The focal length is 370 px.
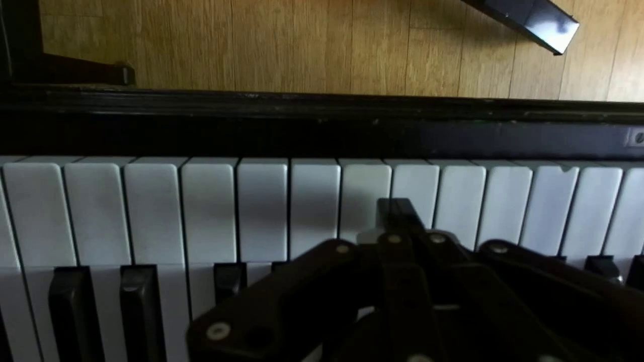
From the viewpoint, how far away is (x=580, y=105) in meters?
0.212

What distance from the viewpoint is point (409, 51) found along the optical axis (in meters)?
0.878

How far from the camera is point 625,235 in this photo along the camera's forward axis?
0.630 feet

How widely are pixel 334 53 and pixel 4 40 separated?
0.604 meters

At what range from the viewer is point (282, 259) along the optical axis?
17.4cm

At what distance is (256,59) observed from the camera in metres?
0.849

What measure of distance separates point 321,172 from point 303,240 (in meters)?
0.034

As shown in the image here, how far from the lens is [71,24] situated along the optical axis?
2.657 ft

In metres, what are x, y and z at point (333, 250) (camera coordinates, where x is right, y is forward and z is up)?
(0.003, 0.117, -0.022)

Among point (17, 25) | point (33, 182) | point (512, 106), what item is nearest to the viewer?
point (33, 182)

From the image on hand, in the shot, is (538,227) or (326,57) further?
(326,57)

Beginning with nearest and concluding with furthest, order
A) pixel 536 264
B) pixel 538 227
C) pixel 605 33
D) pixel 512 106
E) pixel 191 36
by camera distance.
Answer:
pixel 536 264 → pixel 538 227 → pixel 512 106 → pixel 191 36 → pixel 605 33

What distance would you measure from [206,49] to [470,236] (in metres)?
0.805

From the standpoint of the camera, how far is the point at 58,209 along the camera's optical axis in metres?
0.157

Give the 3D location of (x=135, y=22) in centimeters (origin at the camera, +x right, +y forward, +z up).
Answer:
(-41.7, 81.4, 35.1)

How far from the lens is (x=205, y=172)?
0.524 ft

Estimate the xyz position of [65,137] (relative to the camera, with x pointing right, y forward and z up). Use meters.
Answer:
(-0.115, 0.165, 0.020)

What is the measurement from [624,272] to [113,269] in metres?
0.258

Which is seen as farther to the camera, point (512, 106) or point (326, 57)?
point (326, 57)

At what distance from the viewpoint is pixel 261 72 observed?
2.808ft

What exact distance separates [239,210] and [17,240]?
0.315 ft

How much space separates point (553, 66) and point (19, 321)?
1.100m

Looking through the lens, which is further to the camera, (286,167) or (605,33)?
(605,33)
